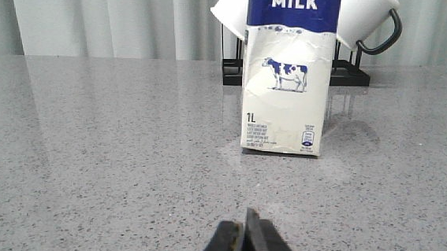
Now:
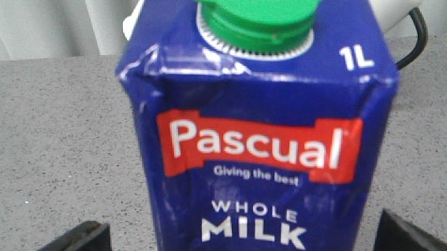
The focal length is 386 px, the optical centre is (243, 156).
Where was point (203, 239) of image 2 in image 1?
[272, 6]
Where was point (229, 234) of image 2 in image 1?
[284, 6]
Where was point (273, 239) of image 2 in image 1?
[303, 7]
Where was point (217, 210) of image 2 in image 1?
out of view
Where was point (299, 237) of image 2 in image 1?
[314, 1]
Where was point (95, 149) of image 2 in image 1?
[178, 89]
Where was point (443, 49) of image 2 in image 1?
[424, 70]
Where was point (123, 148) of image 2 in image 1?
[196, 90]
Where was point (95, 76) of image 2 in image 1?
[174, 67]
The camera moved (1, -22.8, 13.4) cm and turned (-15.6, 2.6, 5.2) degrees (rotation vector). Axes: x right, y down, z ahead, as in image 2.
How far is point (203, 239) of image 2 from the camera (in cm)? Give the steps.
Same point in image 1: (272, 6)
Lens distortion: small
With the camera's turn undone = (272, 6) rotated by (15.6, -2.6, -5.2) degrees = (236, -134)
Disparity in y = -134 − 239 = -373 px
Pixels from centre = -134 − 156 = -290 px
Depth = (focal length × move down − pixels from centre × move ahead) ÷ disparity = (386 × (-22.8) − (-290) × 13.4) ÷ (-373) = (-8800.8 − (-3886)) ÷ (-373) = -4914.8 ÷ (-373) = 13.2 cm
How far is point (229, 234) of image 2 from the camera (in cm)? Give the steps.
Same point in image 1: (284, 6)
Lens distortion: small
With the camera's turn undone = (284, 6) rotated by (15.6, -2.6, -5.2) degrees = (250, -135)
Disparity in y = -135 − 234 = -369 px
Pixels from centre = -135 − 156 = -291 px
Depth = (focal length × move down − pixels from centre × move ahead) ÷ disparity = (386 × (-22.8) − (-291) × 13.4) ÷ (-369) = (-8800.8 − (-3899.4)) ÷ (-369) = -4901.4 ÷ (-369) = 13.3 cm
